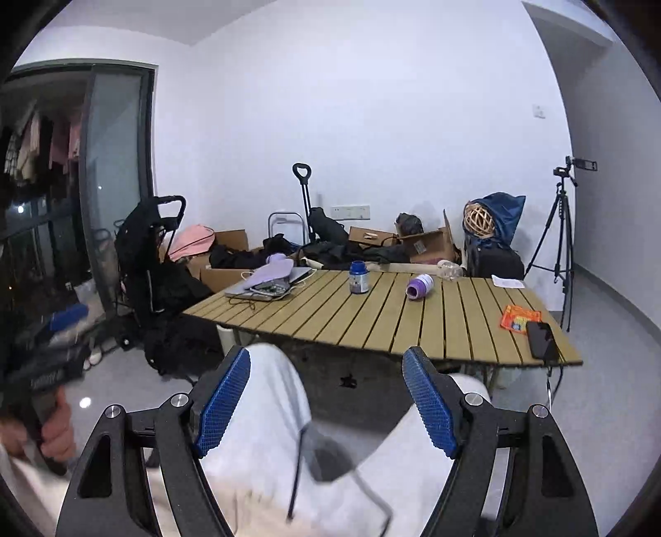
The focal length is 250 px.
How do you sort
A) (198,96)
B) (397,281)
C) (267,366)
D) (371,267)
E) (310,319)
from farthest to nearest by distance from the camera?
(198,96)
(371,267)
(397,281)
(310,319)
(267,366)

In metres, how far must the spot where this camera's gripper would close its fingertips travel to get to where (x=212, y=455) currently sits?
0.269

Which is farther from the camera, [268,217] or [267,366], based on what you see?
[268,217]

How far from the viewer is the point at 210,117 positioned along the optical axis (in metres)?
1.669

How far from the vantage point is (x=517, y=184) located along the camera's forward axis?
1.069 metres

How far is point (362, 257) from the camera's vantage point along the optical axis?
1122 mm

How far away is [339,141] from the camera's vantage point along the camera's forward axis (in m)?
1.407

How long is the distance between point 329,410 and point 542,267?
1.323 metres

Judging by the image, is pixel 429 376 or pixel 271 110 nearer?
pixel 429 376

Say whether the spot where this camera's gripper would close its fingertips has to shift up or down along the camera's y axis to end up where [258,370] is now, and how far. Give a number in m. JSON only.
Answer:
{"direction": "down", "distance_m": 0.120}

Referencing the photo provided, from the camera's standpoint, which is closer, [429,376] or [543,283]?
[429,376]

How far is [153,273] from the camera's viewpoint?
113.7cm

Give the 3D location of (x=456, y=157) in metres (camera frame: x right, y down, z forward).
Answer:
(0.731, -0.694, 1.178)

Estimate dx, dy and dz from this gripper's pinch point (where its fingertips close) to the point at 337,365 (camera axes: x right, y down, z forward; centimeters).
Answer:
(3.2, 21.4, 59.0)

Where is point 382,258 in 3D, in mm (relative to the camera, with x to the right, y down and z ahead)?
(227, -89, 1018)

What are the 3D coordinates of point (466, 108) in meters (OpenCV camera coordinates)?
(0.810, -0.994, 1.054)

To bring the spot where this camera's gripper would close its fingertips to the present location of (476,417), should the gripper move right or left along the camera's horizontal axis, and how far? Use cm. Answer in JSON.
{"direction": "right", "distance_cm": 4.9}

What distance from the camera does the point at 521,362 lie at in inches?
15.02

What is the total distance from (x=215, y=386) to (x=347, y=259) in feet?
3.602

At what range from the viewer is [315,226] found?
1.417m

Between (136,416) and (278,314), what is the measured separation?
65.6 cm

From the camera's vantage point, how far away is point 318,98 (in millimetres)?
1355

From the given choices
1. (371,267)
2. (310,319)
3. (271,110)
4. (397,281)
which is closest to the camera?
(310,319)

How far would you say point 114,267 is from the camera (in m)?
1.685

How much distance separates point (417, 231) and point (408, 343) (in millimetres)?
854

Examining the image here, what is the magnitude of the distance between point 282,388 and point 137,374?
1.376 metres

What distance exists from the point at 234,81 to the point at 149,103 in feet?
2.546
